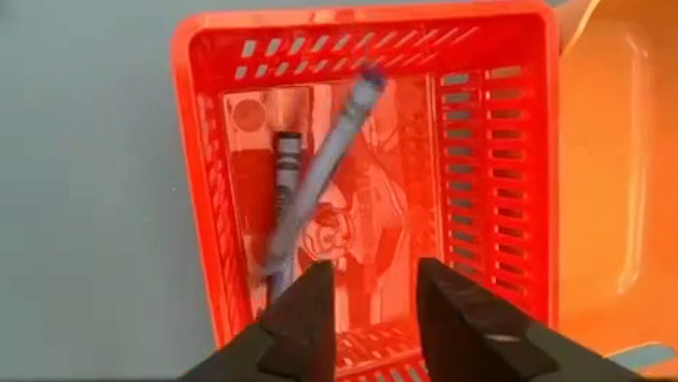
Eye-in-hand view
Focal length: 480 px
Q1. Pixel column 268, row 169: less than 28 cm from camera?
A1. Yes

Q2. How far away does the blurred grey-blue crayon located at column 329, row 166 sit from the point where this was shot in cm?
A2. About 17.6 cm.

Q3. Is it the orange tray located at column 671, row 151 or pixel column 104, row 196 that's farther from the camera?
A3. Looks like the orange tray located at column 671, row 151.

